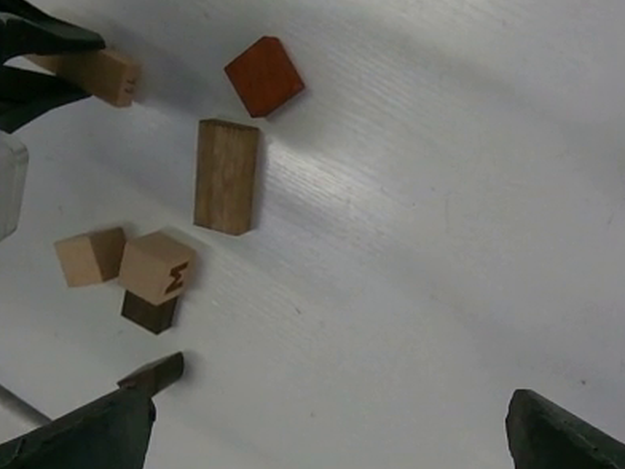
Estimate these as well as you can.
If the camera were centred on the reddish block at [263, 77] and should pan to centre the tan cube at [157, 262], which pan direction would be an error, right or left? right
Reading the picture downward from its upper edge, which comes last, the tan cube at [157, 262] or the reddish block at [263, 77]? the tan cube
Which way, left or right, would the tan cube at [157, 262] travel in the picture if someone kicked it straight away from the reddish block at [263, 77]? left
